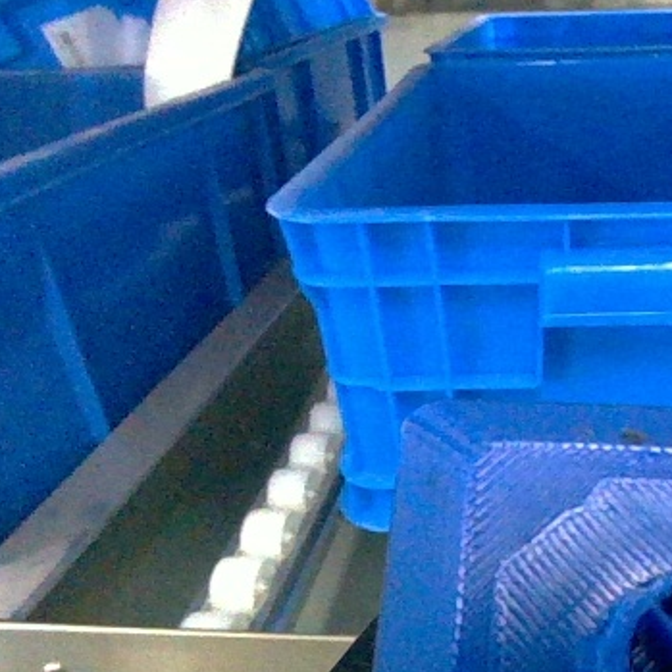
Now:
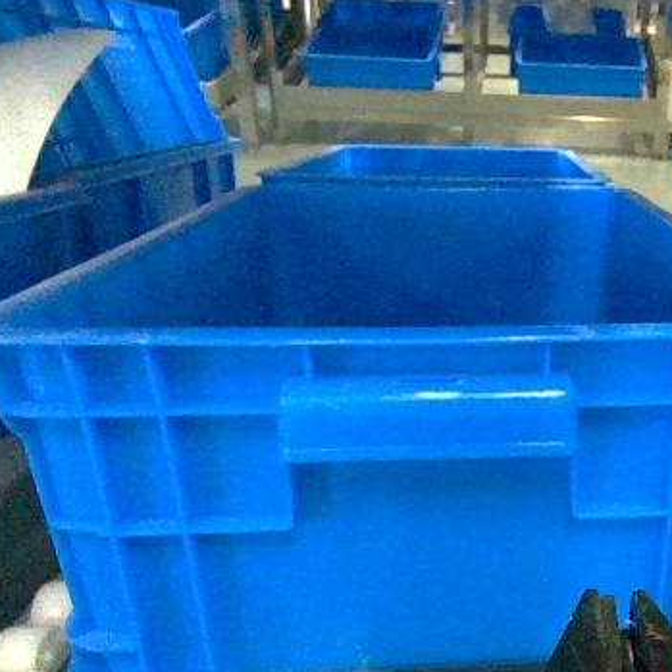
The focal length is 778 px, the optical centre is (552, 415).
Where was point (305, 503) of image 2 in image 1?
[548, 364]
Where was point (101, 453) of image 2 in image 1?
[382, 318]
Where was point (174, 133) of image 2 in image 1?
[331, 12]
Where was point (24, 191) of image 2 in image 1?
[230, 79]
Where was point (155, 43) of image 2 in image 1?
out of view
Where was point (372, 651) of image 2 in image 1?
hidden
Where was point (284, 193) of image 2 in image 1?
[456, 71]
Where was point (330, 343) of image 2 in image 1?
[585, 218]
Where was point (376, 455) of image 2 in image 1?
[626, 320]
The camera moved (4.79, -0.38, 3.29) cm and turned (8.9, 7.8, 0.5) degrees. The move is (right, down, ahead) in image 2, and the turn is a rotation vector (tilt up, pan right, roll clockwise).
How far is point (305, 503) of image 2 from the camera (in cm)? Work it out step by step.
Match in image 1: (548, 364)
Lens distortion: small
Without the rotation = (548, 364) rotated by (-8.9, -7.8, -0.5) degrees = (441, 486)
Parallax in x = 441 - 305 = 136 px
Pixels from centre = 441 - 552 = -111 px
Depth = (focal length * move right - pixels from centre * move ahead) / parallax = (778 * 4.79 - (-111) * 3.29) / 136 = (3726.62 - (-365.19)) / 136 = 4091.81 / 136 = 30.1 cm
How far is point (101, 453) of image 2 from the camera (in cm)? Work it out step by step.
Match in image 1: (382, 318)
Lens distortion: small
Without the rotation = (382, 318) rotated by (-8.9, -7.8, -0.5) degrees = (268, 440)
Parallax in x = 268 - 101 = 167 px
Pixels from centre = 268 - 552 = -284 px
Depth = (focal length * move right - pixels from centre * move ahead) / parallax = (778 * 4.79 - (-284) * 3.29) / 167 = (3726.62 - (-934.36)) / 167 = 4660.98 / 167 = 27.9 cm
